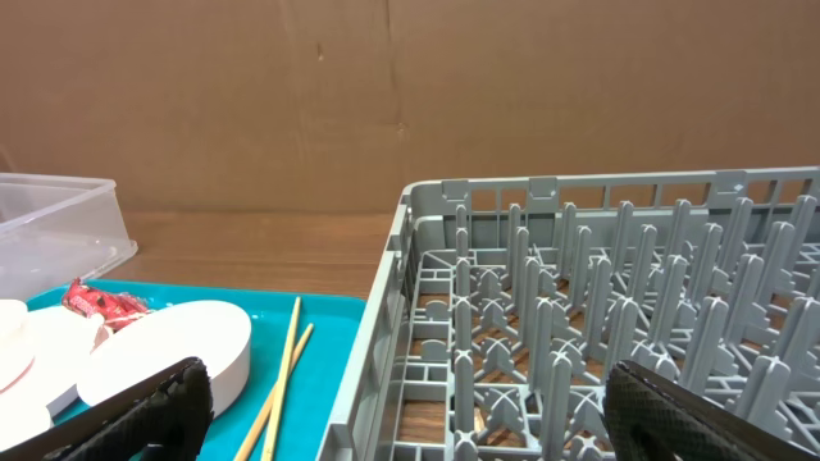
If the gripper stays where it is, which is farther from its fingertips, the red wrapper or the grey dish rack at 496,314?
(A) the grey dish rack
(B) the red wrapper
B
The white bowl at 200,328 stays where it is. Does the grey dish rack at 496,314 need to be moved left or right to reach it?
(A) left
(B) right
A
